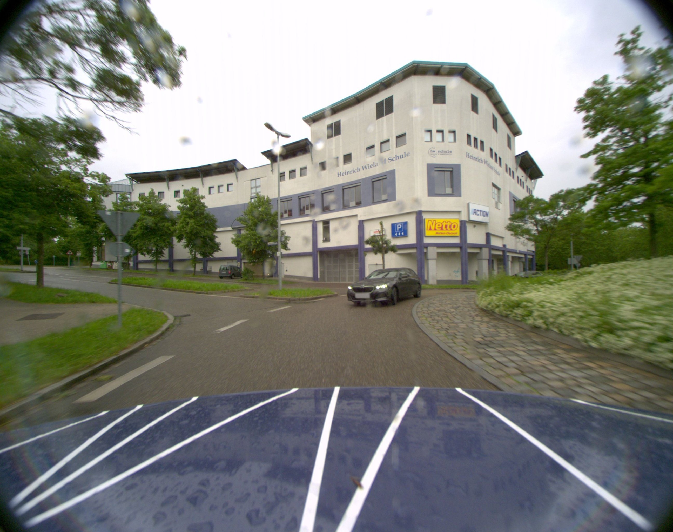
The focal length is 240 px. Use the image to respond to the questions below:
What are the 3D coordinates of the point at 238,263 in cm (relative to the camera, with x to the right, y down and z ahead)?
(-1625, -79, 3853)

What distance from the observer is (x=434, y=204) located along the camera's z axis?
81.5 feet

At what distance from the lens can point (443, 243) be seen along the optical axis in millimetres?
25336

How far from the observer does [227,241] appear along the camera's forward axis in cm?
3965

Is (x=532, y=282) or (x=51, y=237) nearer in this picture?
(x=532, y=282)

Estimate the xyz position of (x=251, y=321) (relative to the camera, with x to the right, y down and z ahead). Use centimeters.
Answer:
(-283, 171, 773)

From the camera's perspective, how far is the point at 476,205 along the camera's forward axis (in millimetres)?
25830

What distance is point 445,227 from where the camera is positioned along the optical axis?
2511cm

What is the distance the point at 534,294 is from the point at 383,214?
2331 centimetres

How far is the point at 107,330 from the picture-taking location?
5.90 meters

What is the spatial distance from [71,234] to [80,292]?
3.31m

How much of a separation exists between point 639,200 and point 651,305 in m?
8.57

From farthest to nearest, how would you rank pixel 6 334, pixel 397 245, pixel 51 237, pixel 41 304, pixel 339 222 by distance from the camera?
pixel 339 222 > pixel 397 245 > pixel 51 237 > pixel 41 304 > pixel 6 334

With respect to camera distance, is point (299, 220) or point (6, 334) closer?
point (6, 334)

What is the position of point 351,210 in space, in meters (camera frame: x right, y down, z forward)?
(1.70, -7.30, 29.65)

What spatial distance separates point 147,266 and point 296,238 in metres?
30.0

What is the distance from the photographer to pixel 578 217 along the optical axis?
1979cm

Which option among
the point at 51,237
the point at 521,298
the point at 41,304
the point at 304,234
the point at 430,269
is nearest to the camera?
the point at 521,298

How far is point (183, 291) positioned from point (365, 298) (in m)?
13.0

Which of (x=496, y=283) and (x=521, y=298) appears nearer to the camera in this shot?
(x=521, y=298)

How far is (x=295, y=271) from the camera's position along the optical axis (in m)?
34.6

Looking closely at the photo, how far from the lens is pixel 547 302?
4584 mm

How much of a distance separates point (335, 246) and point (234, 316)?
74.2 feet
